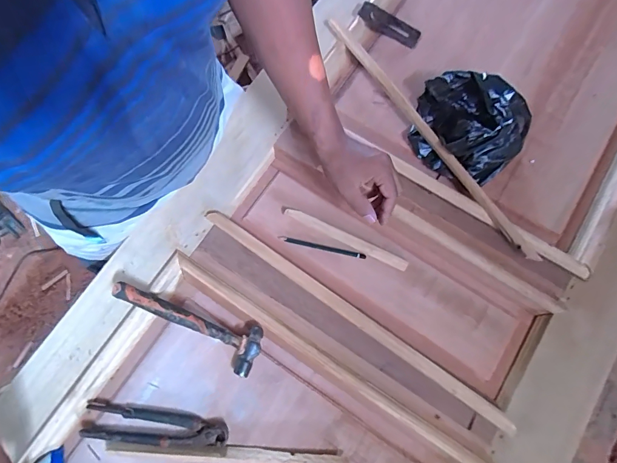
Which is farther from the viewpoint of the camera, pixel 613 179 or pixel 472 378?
pixel 613 179

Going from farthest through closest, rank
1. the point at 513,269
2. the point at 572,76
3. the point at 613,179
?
1. the point at 572,76
2. the point at 613,179
3. the point at 513,269

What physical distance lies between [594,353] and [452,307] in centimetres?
22.9

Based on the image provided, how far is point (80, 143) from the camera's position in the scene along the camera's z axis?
29.5cm

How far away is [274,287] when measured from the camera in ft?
2.026

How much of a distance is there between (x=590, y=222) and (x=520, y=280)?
0.628ft

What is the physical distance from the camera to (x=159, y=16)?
273mm

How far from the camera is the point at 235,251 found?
0.628 metres

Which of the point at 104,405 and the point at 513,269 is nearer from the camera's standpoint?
the point at 104,405

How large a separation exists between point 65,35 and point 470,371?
0.659 m

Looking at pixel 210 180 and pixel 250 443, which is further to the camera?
pixel 210 180

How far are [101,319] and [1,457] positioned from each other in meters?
0.217

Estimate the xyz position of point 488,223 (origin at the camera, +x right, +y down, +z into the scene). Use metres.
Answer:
(0.303, -0.009, 0.683)

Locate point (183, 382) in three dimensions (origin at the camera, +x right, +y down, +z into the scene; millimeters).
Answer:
(-203, 245, 561)

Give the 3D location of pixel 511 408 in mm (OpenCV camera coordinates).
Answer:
(311, 278, 600)

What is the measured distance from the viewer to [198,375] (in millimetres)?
570

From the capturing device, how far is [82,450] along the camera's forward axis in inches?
19.96

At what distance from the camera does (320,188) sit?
697mm

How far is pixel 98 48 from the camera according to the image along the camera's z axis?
0.246 meters

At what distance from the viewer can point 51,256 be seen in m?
1.419

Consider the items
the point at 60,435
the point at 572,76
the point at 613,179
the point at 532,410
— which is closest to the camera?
the point at 60,435

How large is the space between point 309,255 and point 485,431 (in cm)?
38.2

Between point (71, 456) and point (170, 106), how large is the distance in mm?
536
